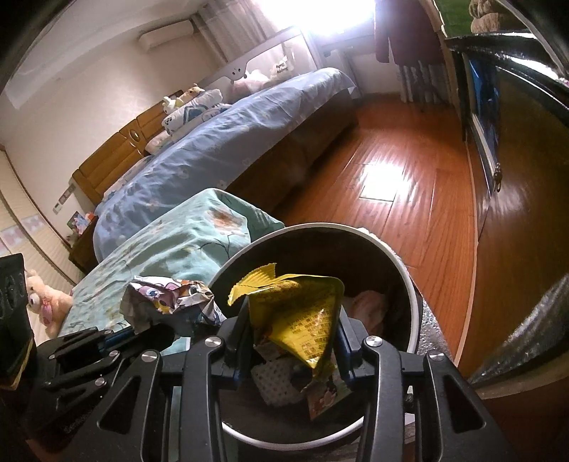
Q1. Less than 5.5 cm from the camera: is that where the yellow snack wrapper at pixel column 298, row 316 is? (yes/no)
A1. No.

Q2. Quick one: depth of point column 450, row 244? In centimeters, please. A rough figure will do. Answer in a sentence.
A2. It's roughly 58 cm from the lens.

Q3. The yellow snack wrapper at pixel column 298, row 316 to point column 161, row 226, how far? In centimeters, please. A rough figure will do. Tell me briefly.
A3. About 34 cm apart.

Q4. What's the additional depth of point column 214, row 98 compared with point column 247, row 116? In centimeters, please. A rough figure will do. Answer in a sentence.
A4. My estimate is 66 cm.

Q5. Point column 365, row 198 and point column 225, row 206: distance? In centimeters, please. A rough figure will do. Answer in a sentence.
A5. My estimate is 70 cm.

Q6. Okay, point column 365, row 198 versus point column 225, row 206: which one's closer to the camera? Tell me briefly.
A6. Should be point column 225, row 206.

